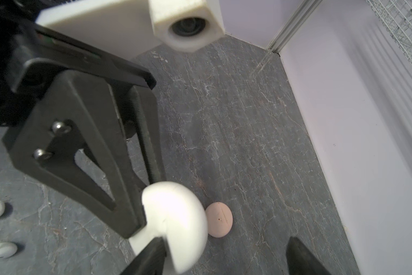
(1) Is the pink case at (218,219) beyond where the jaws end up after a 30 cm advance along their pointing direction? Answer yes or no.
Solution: No.
